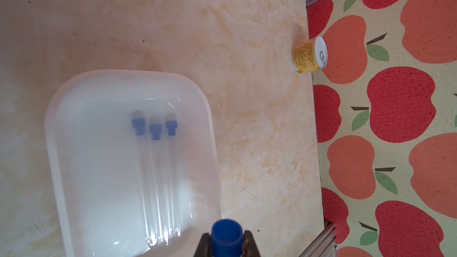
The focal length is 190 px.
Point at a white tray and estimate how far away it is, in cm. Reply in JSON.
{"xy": [53, 143], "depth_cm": 15.0}
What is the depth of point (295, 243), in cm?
49.5
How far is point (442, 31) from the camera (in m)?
0.438
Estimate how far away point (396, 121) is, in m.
0.513
